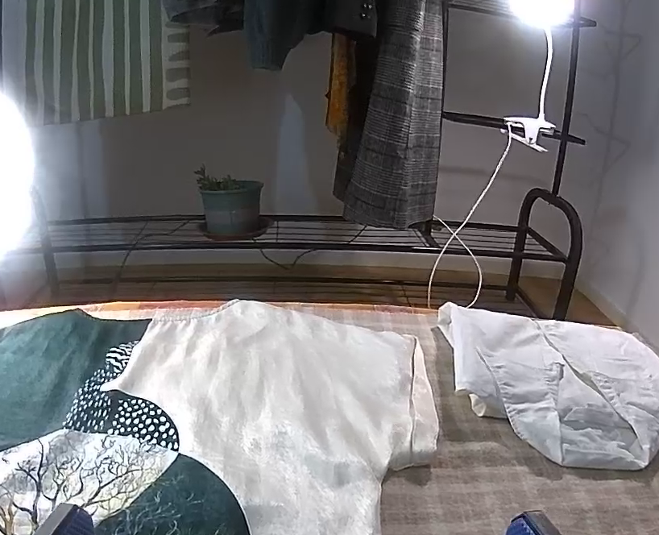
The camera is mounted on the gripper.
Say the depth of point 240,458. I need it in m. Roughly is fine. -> roughly 0.37 meters
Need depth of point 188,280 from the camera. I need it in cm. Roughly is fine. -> roughly 144 centimeters
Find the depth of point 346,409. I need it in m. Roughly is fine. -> roughly 0.43 meters
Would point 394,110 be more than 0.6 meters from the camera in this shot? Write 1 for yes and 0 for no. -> 1
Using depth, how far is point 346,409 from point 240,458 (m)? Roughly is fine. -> roughly 0.11 meters
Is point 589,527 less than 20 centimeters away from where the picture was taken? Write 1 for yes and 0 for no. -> 0
